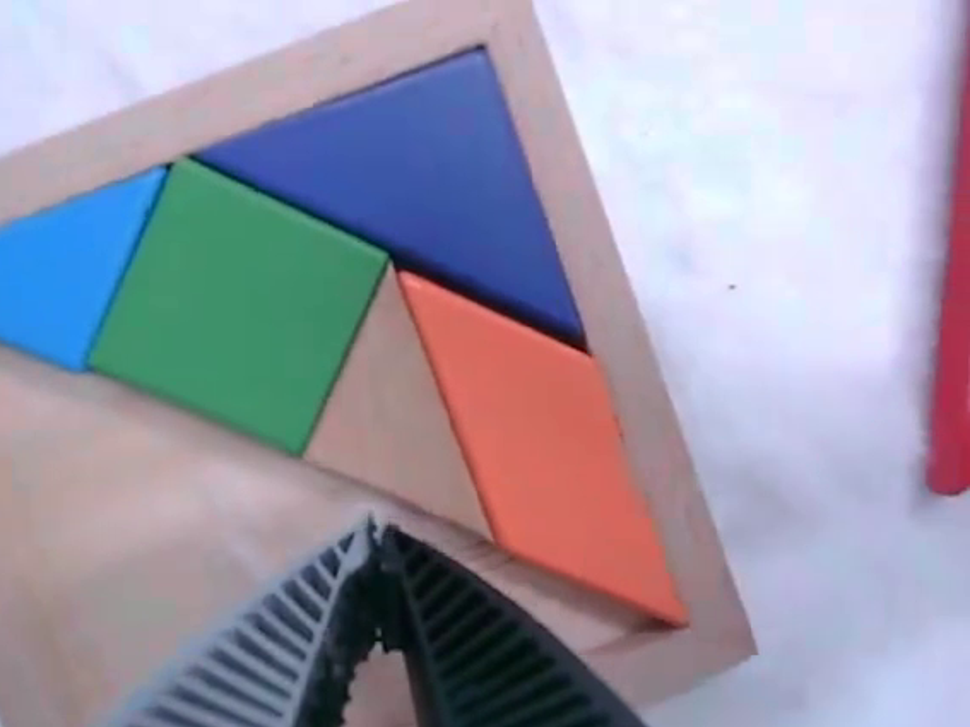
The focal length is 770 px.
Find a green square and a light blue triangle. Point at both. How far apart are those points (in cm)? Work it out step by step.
Green square: at (236, 298), depth ≈ 12.1 cm
Light blue triangle: at (38, 274), depth ≈ 11.8 cm
Offset in the image plane ≈ 3.0 cm
Depth offset = 12.1 − 11.8 = 0.3 cm
Total distance = √(offset in the image plane² + depth offset²) = √(3.0² + 0.3²) = 3.0 cm
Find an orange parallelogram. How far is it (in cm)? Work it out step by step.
Location: (534, 443)
Edge pixels: (471, 474), (617, 420)
Size in pixels = √((617 − 471)² + (474 − 420)²) = 156 px
Real size ≈ 2.6 cm
Depth = focal length × real size ÷ size in pixels = 770 × 2.6 ÷ 156 = 12.8 cm
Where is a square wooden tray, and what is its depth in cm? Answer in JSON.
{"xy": [628, 392], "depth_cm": 13.0}
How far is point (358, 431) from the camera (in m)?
0.125
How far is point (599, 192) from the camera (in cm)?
13.1
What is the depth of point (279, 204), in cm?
12.0
